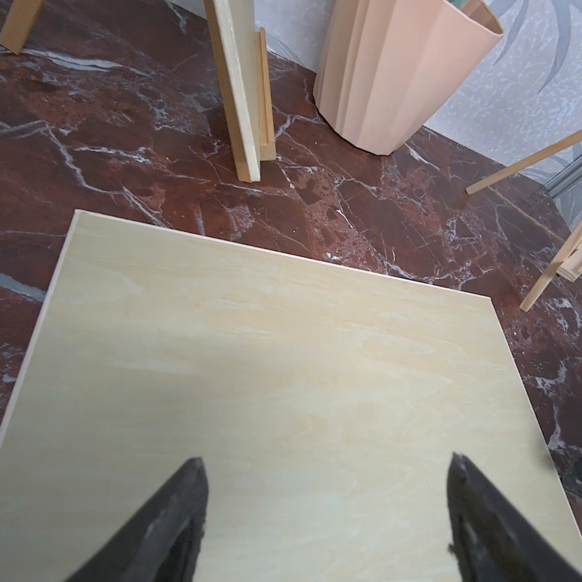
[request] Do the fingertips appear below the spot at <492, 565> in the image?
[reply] No.
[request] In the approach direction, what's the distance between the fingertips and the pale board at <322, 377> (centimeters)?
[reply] That'd be 14.5 cm.
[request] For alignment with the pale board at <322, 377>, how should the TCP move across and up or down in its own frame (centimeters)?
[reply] Go 0.2 cm to the left and 9.2 cm down.
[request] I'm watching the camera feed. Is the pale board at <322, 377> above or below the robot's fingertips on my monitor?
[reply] The pale board at <322, 377> appears above the robot's fingertips in the picture.
